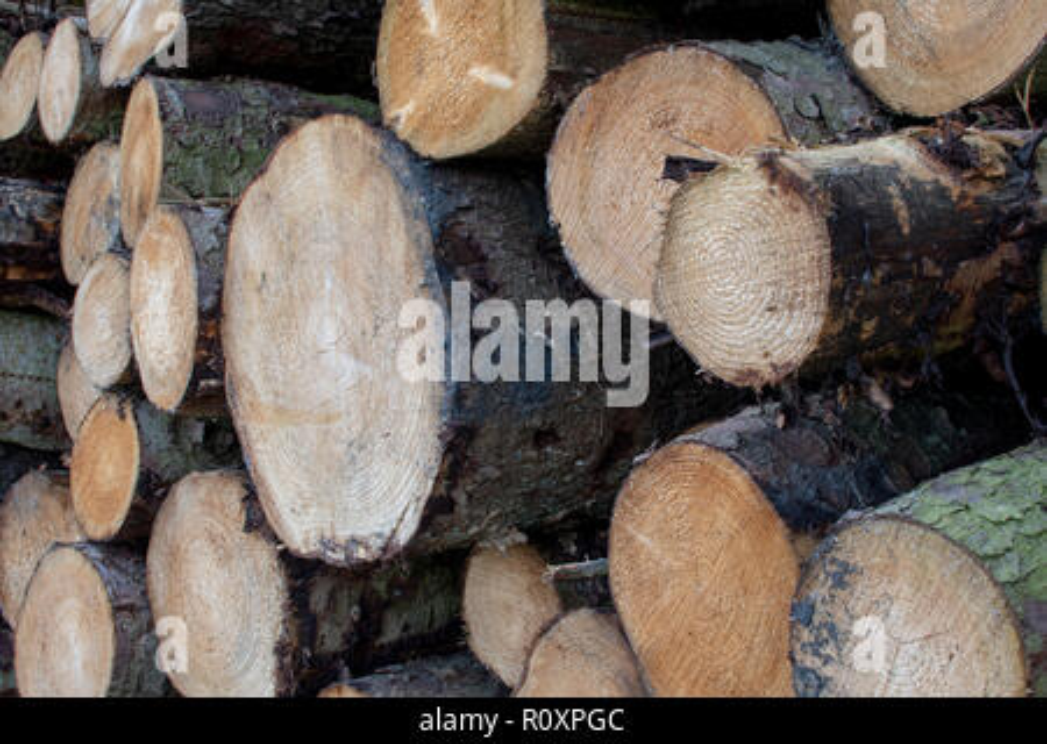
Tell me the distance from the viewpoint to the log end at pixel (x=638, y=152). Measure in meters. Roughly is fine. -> approximately 1.5 metres
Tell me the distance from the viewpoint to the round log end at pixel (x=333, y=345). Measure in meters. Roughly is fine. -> approximately 1.7 metres
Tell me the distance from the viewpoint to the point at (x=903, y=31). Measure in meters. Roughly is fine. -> approximately 1.5 metres
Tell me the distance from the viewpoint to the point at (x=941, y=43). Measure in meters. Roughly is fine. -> approximately 1.5 metres
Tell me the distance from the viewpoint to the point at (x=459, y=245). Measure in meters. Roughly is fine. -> approximately 1.6 metres
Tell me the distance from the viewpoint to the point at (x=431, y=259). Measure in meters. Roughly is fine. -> approximately 1.6 metres
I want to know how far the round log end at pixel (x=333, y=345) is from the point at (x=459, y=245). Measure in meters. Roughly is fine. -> approximately 0.2 metres
